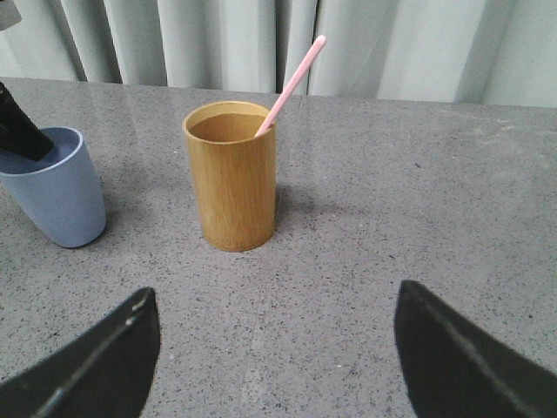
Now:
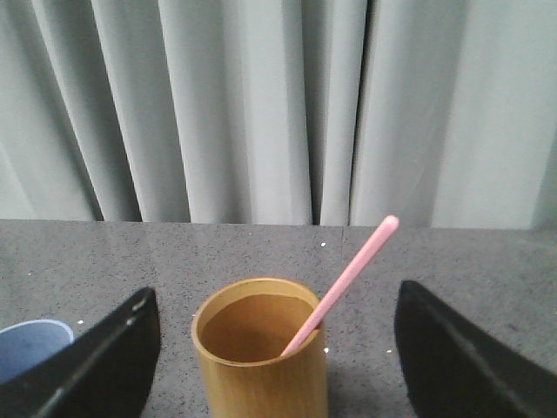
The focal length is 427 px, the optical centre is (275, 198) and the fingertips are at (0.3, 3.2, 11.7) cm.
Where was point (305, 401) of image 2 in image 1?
[259, 178]
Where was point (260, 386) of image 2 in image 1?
[230, 159]
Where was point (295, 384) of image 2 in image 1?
[253, 162]
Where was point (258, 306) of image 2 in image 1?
[229, 123]
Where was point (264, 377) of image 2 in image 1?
[233, 152]
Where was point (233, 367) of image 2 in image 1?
[212, 145]
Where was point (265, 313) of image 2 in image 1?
[234, 128]
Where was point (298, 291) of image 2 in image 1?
[260, 110]
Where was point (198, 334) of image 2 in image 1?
[188, 129]
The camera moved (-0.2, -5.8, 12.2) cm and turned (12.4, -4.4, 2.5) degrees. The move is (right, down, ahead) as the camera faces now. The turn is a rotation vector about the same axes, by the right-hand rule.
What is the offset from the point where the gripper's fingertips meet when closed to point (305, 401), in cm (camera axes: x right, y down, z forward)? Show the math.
Same point in image 1: (259, 178)
Lens distortion: small
With the camera's turn undone = (259, 178) rotated by (-12.4, 4.4, -2.5) degrees = (293, 271)
Shift in y = 271 - 401 = -130 px
Pixels from centre = 271 - 198 = 73 px
Depth = (focal length × move down - pixels from centre × move ahead) / shift = (427 × (-5.8) - 73 × 12.2) / (-130) = (-2476.6 - 890.6) / (-130) = -3367.2 / (-130) = 25.9 cm
Right of the camera = (x - centre x) × depth / focal length = (305 - 275) × 25.9 / 427 = 1.8 cm
Down from the camera = (y - centre y) × depth / focal length = (401 - 198) × 25.9 / 427 = 12.3 cm
Offset = (right, down, depth) - fingertips = (1.8, 12.3, 25.9) - (0.3, 3.2, 11.7) = (1.5, 9.1, 14.2) cm
Between the fingers? no
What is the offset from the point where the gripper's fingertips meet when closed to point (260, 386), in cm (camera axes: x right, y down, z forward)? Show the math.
Same point in image 1: (230, 159)
Lens distortion: small
With the camera's turn undone = (230, 159) rotated by (-12.4, 4.4, -2.5) degrees = (263, 253)
Shift in y = 253 - 386 = -133 px
Pixels from centre = 253 - 198 = 55 px
Depth = (focal length × move down - pixels from centre × move ahead) / shift = (427 × (-5.8) - 55 × 12.2) / (-133) = (-2476.6 - 671) / (-133) = -3147.6 / (-133) = 23.7 cm
Right of the camera = (x - centre x) × depth / focal length = (260 - 275) × 23.7 / 427 = -0.8 cm
Down from the camera = (y - centre y) × depth / focal length = (386 - 198) × 23.7 / 427 = 10.4 cm
Offset = (right, down, depth) - fingertips = (-0.8, 10.4, 23.7) - (0.3, 3.2, 11.7) = (-1.1, 7.2, 12.0) cm
Between the fingers? no
